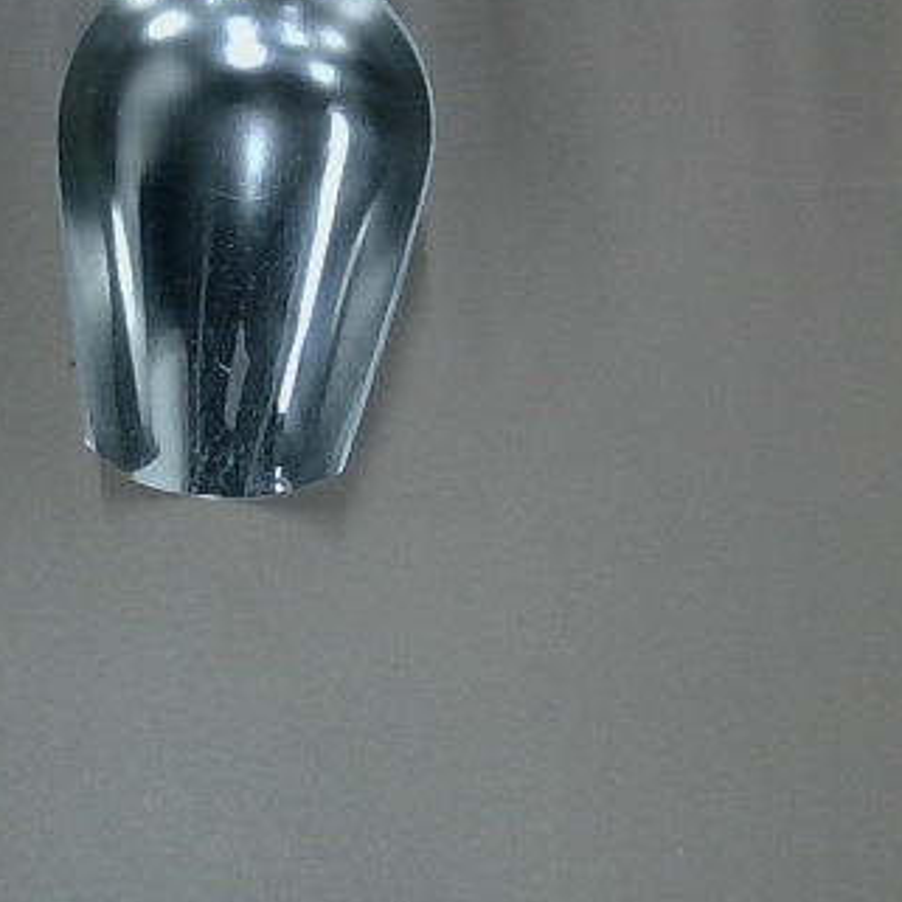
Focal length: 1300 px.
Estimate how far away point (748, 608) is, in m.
0.378
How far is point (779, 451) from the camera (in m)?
0.380
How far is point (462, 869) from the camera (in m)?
0.369
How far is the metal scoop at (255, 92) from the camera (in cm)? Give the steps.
Real size ≈ 9.2 cm
Endpoints: (63, 92), (428, 92)
Apparent size = 428 − 63 = 365 px
Distance from the camera = focal length × real size / apparent size = 1300 × 9.2 / 365 = 32.8 cm
